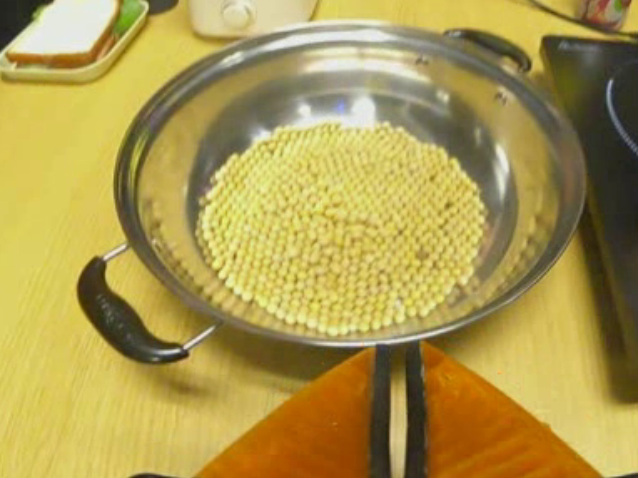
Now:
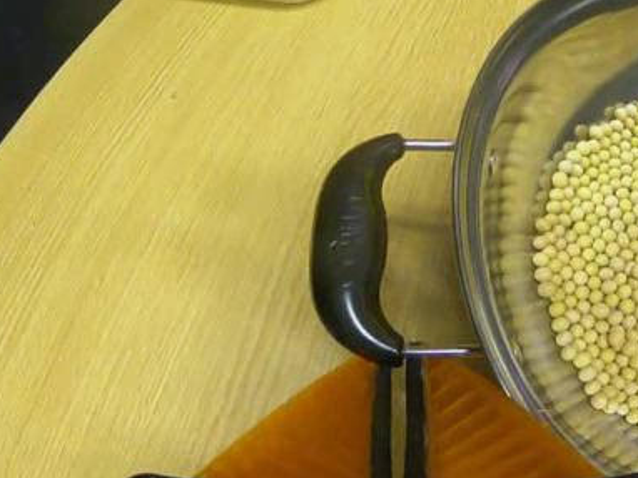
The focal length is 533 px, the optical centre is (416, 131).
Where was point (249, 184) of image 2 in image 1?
[48, 181]
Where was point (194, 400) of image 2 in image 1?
[9, 295]
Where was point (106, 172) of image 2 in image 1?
out of view
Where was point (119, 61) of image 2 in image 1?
out of view
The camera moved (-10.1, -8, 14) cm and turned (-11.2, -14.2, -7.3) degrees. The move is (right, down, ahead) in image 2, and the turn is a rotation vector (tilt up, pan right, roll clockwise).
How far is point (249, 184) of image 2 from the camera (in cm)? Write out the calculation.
Match in image 1: (48, 181)
Lens distortion: too large to triangulate
Estimated depth ≈ 22.0 cm
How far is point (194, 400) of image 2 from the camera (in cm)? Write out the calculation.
Match in image 1: (9, 295)
Lens distortion: too large to triangulate
Estimated depth ≈ 15.8 cm
